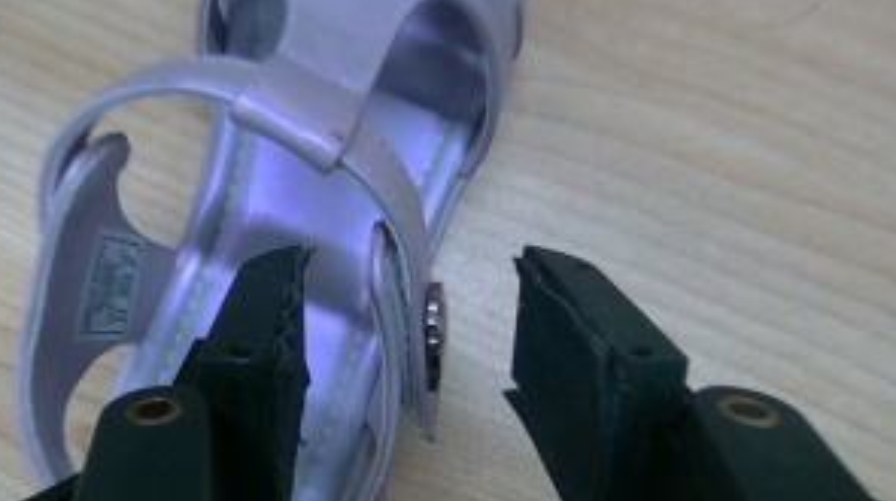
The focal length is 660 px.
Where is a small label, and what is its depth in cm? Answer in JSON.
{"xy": [119, 250], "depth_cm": 11.9}
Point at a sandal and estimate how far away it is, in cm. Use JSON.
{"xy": [359, 25], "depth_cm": 11.2}
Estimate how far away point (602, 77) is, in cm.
16.4
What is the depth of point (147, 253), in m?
0.127
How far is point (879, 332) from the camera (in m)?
0.153
